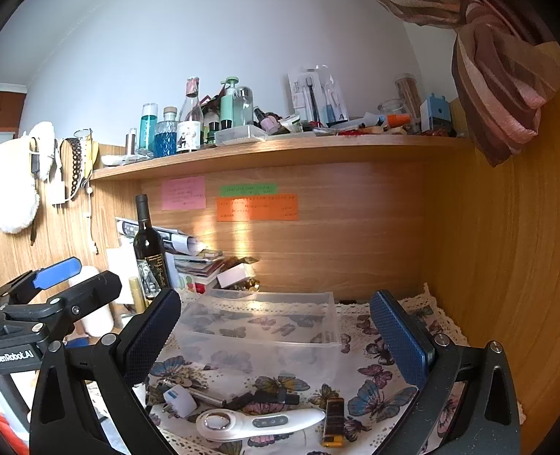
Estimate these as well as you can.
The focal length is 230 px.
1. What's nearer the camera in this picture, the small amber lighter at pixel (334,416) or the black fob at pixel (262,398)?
small amber lighter
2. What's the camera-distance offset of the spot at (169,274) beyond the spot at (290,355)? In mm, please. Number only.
180
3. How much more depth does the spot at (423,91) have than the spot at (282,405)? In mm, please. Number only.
193
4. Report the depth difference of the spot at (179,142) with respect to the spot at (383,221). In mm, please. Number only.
-135
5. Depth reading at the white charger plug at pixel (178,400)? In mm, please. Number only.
207
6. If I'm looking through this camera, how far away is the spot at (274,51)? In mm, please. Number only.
482
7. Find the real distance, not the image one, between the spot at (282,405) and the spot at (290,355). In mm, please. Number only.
75
